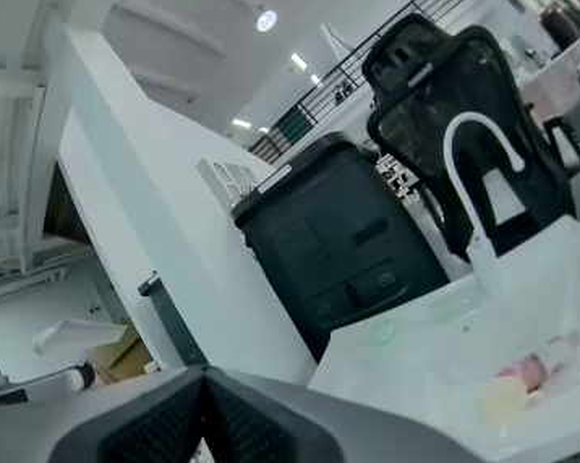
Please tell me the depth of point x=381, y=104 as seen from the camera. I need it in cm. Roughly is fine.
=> About 79 cm
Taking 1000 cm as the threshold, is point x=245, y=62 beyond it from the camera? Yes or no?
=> No
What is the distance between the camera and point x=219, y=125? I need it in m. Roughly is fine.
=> About 5.98 m
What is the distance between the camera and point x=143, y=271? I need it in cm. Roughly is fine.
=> About 138 cm
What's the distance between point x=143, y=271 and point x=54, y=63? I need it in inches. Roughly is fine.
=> About 54 in
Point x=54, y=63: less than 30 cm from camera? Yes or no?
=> No
